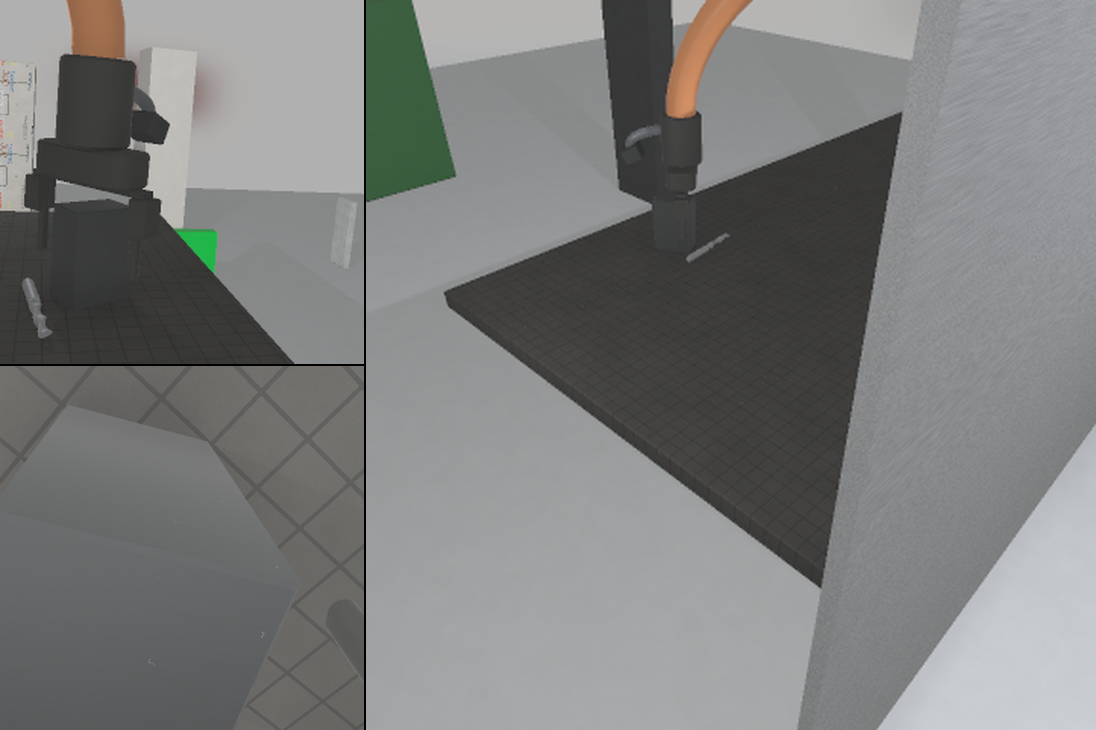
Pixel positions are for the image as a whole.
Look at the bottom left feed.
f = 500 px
How distant is the surface at [335, 422] from the box @ [121, 587]?
Answer: 107 mm
Tell me how much more distant the surface at [342, 449] is than the box @ [121, 587].
Answer: 87 mm
What distance is the surface at [243, 680] from the camera at?
Answer: 73 mm
How far into the scene is the surface at [185, 638], counting from the camera?
Answer: 69 mm
the surface at [53, 395] or the surface at [353, 589] nearer to camera
Answer: the surface at [53, 395]
